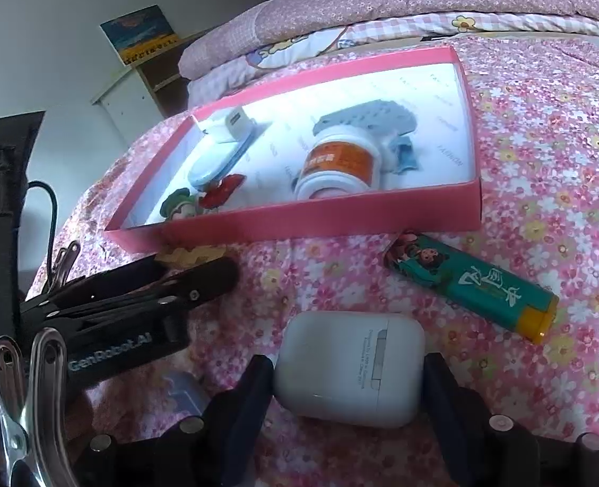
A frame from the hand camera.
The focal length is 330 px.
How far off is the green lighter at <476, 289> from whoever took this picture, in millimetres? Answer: Estimated at 114 mm.
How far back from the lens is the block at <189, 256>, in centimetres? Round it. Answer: I'd estimate 22 cm.
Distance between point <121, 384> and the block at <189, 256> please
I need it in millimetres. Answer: Around 101 mm.
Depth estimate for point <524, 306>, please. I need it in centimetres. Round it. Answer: The camera is 10 cm from point <524, 306>.
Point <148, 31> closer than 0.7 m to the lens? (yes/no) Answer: no
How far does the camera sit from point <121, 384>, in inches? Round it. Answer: About 7 in from the camera.
